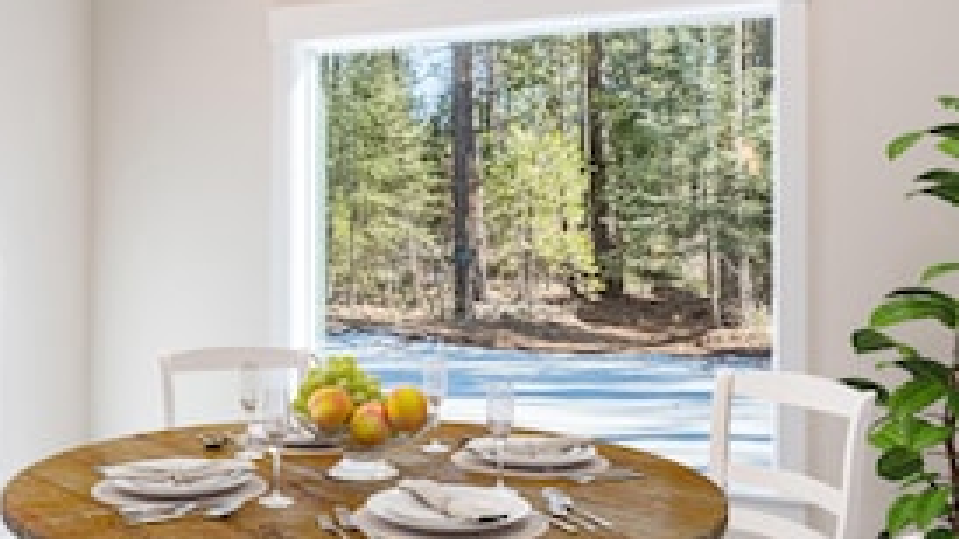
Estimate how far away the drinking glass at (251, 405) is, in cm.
218.4
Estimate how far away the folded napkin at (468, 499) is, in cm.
181.5
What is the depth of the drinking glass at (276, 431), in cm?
218.4
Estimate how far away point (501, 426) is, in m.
2.080
